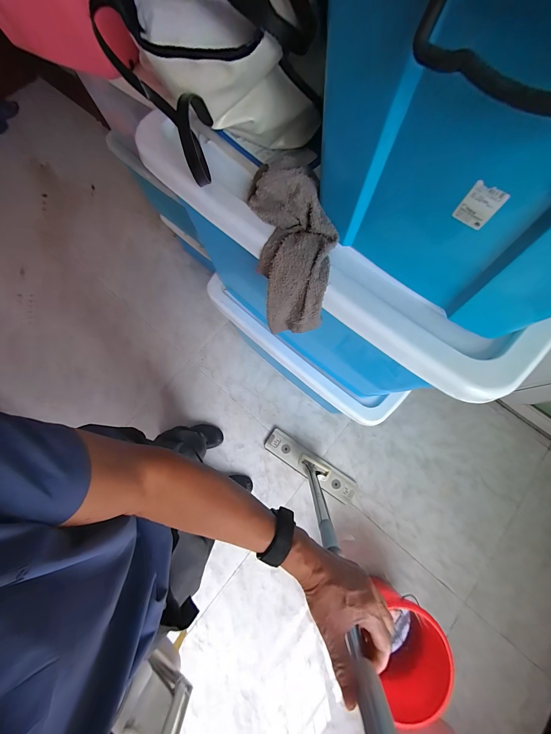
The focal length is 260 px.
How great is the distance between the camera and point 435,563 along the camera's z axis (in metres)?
1.108

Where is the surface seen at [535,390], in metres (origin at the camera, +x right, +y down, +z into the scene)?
(1.055, 0.096, 1.072)

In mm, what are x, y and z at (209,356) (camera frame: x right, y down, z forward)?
(-337, -55, 1349)

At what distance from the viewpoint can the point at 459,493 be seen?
47.10 inches

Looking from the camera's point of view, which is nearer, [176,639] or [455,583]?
[176,639]

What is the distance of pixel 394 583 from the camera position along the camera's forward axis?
1.096 meters

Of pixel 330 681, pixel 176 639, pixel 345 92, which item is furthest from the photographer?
pixel 330 681

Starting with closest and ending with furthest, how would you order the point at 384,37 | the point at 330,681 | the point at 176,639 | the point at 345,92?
the point at 384,37, the point at 345,92, the point at 176,639, the point at 330,681

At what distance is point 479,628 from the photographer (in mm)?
1056

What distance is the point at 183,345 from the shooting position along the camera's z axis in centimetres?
135.1

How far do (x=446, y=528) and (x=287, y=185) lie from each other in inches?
55.45

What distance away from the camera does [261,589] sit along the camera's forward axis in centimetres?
109.6

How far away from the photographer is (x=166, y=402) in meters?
1.286

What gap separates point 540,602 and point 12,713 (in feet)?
5.577

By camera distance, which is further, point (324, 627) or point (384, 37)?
point (324, 627)

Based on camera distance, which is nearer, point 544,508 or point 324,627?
point 324,627

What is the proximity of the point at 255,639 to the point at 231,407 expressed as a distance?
3.018 feet

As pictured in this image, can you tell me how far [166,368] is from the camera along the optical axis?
4.345 feet

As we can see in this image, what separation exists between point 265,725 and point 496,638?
3.124 ft

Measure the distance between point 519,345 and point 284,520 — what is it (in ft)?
1.275

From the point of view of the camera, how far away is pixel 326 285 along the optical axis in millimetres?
377

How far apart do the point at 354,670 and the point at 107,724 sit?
0.232 metres

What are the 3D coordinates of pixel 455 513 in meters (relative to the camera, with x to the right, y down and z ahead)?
(0.793, 0.646, 1.166)
